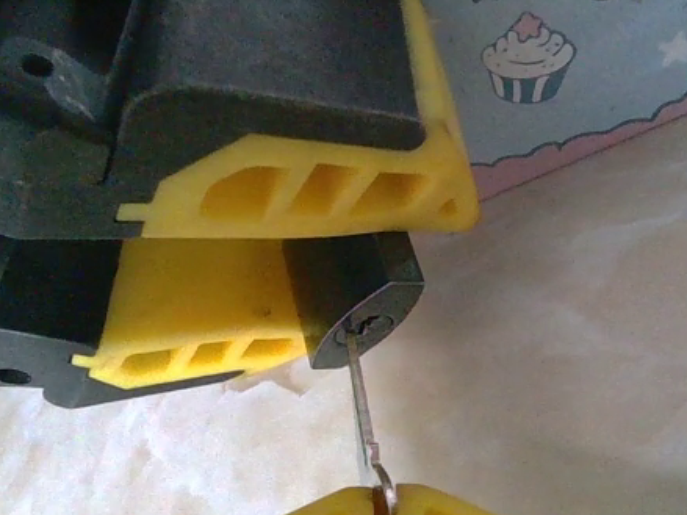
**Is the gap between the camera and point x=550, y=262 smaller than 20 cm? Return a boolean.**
True

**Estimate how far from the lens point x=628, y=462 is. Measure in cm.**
Looking through the camera, point x=628, y=462 is about 9.3 cm away.

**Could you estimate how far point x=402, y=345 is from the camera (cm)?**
The z-distance from the camera to point x=402, y=345 is 14.1 cm.

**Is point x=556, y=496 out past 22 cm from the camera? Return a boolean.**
False

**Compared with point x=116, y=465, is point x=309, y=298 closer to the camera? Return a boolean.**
True

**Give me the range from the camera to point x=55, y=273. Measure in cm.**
Looking through the camera, point x=55, y=273 is about 9.5 cm away.

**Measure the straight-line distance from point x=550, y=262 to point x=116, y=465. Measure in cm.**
Point x=550, y=262 and point x=116, y=465 sit about 15.2 cm from each other.

